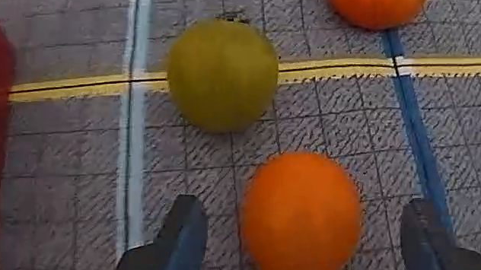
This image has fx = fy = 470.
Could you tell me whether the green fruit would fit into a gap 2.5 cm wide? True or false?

false

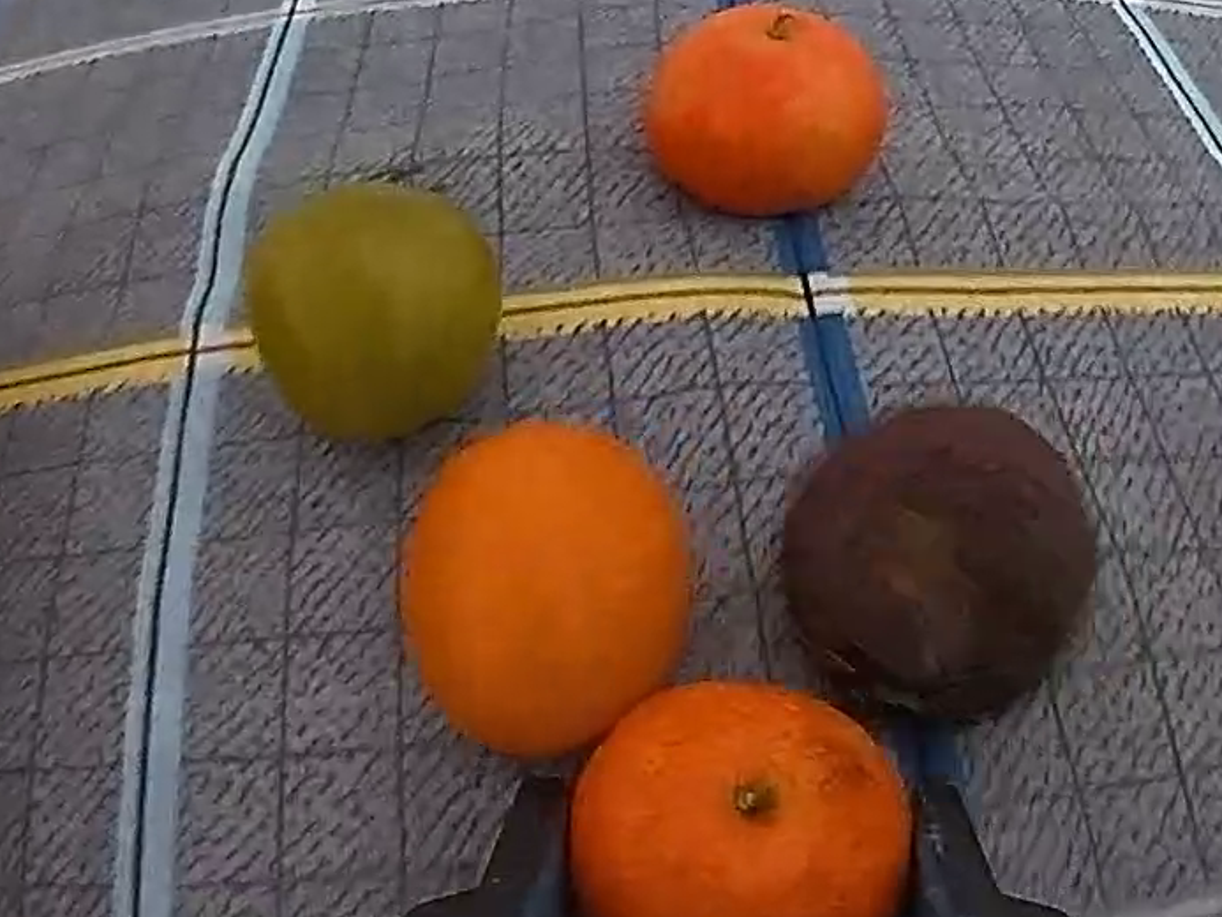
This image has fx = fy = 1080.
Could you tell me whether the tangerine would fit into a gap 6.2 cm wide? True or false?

true

